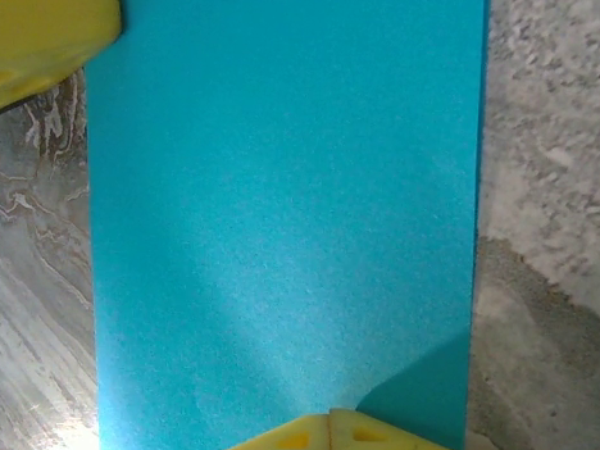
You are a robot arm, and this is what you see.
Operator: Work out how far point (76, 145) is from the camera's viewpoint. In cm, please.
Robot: 13.4
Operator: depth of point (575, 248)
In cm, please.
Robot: 6.4
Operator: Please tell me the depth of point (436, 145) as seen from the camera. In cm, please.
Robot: 7.4
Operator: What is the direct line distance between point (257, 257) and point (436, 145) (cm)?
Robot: 4.2
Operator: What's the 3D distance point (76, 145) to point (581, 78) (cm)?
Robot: 11.8
